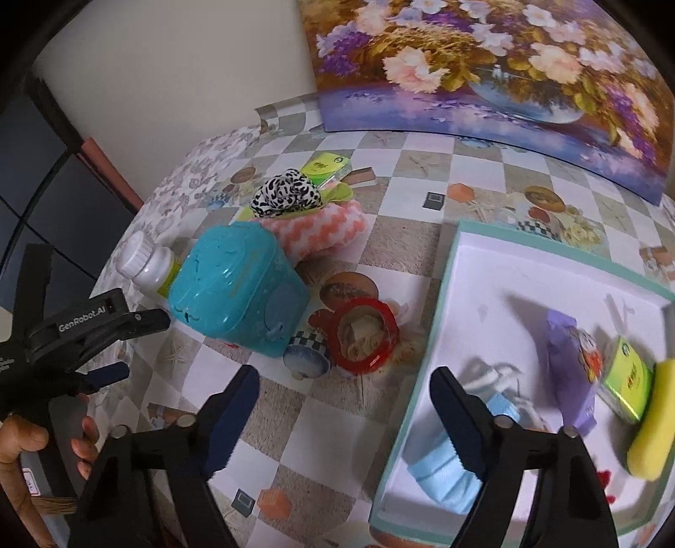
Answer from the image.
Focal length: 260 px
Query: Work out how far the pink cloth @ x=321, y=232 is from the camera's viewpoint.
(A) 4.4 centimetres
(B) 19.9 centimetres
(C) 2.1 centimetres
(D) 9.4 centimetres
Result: B
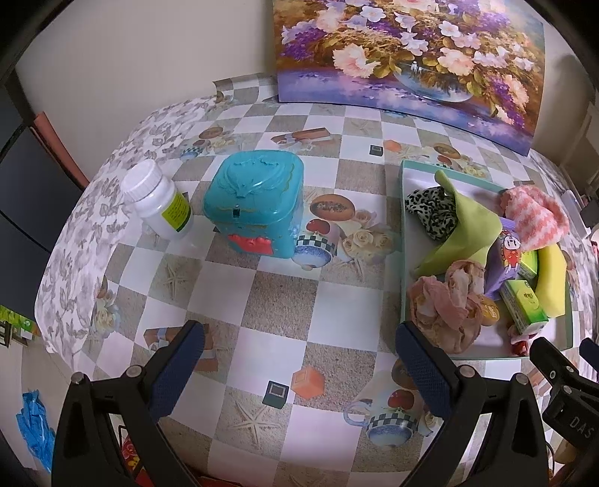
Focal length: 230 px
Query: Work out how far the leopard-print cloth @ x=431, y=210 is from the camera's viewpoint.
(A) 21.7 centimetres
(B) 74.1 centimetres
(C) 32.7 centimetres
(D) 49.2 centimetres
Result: A
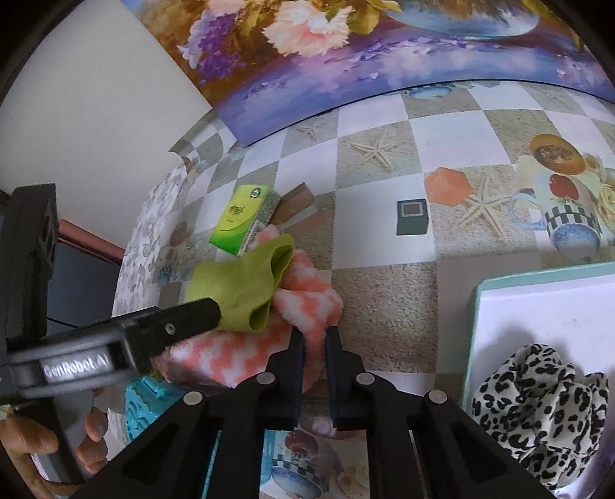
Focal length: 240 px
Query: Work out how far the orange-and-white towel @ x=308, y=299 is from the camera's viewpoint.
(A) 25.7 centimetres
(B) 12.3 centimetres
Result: B
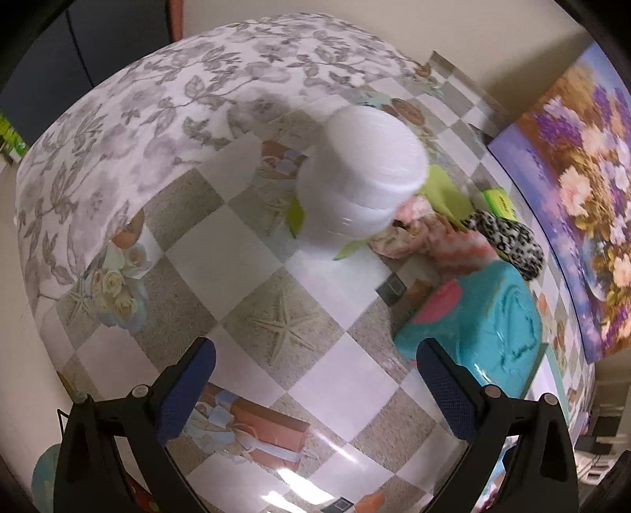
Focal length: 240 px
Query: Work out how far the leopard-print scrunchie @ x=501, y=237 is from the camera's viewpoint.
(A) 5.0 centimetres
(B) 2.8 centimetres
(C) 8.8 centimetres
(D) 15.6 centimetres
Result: D
